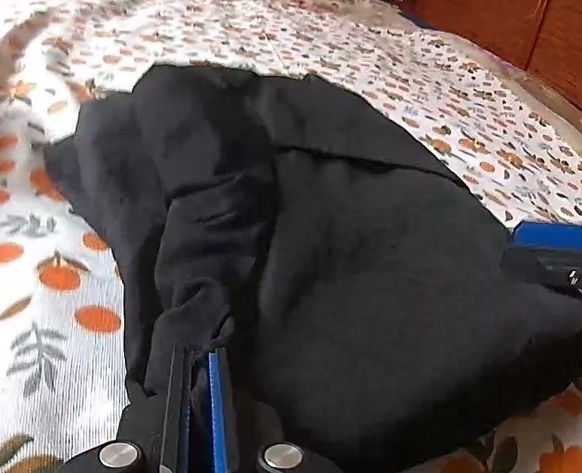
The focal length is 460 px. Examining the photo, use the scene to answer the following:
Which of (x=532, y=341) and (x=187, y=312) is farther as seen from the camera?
(x=532, y=341)

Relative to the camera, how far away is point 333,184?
211 millimetres

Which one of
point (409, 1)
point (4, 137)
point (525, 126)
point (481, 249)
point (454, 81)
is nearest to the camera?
point (481, 249)

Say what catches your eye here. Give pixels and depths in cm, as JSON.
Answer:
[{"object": "black garment", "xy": [353, 254], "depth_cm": 18.2}]

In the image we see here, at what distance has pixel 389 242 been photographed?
198 millimetres

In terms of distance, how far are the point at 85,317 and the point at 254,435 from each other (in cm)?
12.8

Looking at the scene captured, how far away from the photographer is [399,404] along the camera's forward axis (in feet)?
0.437

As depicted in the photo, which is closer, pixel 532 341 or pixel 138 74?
pixel 532 341

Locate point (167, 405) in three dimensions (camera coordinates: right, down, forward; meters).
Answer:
(-0.025, 0.036, 0.091)

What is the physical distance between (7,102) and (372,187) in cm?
34.4

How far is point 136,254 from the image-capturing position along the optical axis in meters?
0.162

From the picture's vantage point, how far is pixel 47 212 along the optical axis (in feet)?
0.822

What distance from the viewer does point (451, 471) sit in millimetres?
177

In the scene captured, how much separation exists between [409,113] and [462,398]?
0.536 meters

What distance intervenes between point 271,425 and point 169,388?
2.4 cm

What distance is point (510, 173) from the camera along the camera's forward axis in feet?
1.759

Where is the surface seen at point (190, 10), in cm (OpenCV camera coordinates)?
(-19.1, -47.1, 86.3)

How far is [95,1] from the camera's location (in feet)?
2.320
